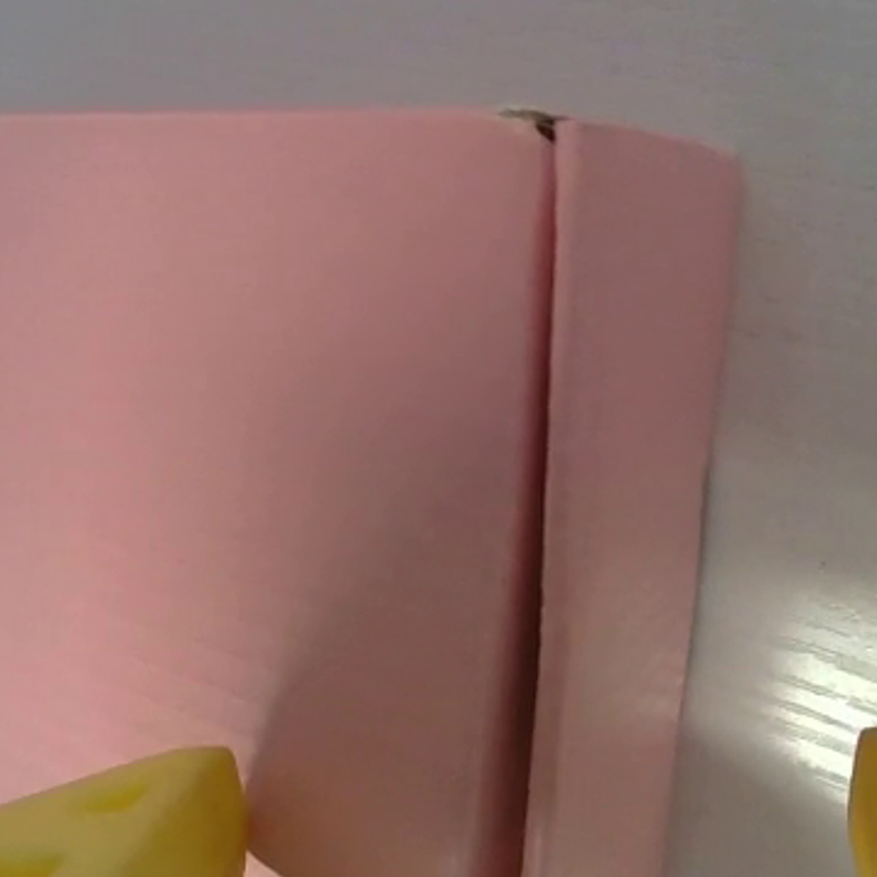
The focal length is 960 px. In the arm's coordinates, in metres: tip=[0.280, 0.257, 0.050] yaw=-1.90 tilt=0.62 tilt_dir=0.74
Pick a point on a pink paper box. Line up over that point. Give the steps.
Pink paper box: at (278, 436)
Going straight down, the gripper lands at: (536, 774)
Offset right in the image ~ -0.021 m
Offset up in the image ~ 0.034 m
Image right, in the arm's axes = (cos(yaw), sin(yaw)) = (cos(-1.90), sin(-1.90)) = (-0.323, -0.946)
Image up, in the arm's axes = (-sin(yaw), cos(yaw)) = (0.946, -0.323)
Move = offset right * image right + offset up * image up = -0.021 * (-0.323, -0.946) + 0.034 * (0.946, -0.323) = (0.039, 0.009) m
Target = tip + move = (0.280, 0.257) + (0.039, 0.009) = (0.319, 0.266) m
Distance to move = sqrt(0.039**2 + 0.009**2) = 0.040 m
Lined up to begin with (within 0.02 m)? 0.040 >= 0.02, so no
